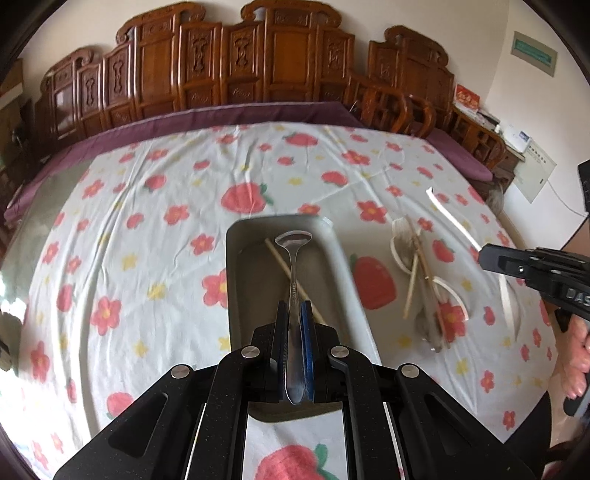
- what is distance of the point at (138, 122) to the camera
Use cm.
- It's roughly 82.5 cm from the lens.
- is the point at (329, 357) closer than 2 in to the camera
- no
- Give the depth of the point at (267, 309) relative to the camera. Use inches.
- Roughly 9.6 in.
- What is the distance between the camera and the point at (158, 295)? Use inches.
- Close to 9.4 in.
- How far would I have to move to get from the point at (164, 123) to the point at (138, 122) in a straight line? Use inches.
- ~9.2 in
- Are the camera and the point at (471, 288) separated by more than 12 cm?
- yes
